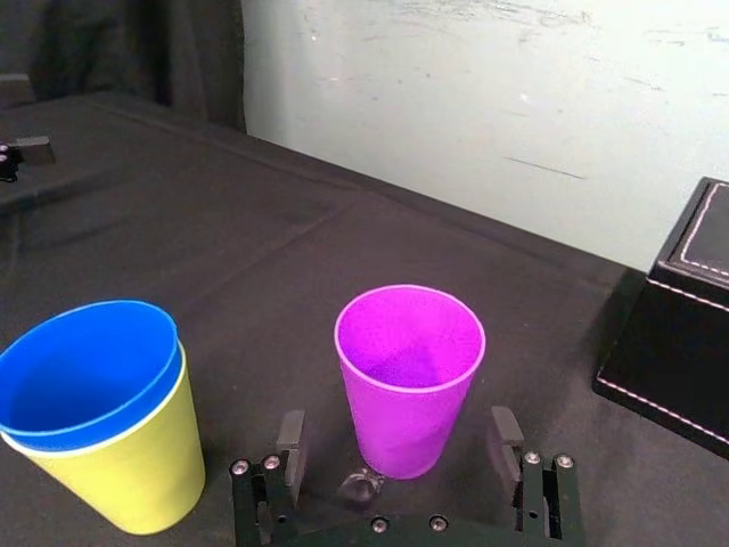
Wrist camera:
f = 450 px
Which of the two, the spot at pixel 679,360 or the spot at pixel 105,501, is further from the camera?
the spot at pixel 679,360
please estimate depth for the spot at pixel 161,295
roughly 33.4 cm
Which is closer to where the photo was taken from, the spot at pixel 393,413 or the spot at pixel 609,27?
the spot at pixel 393,413
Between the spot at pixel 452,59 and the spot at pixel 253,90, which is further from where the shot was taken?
the spot at pixel 253,90
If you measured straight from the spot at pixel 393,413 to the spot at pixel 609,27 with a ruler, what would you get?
roughly 54.5 cm
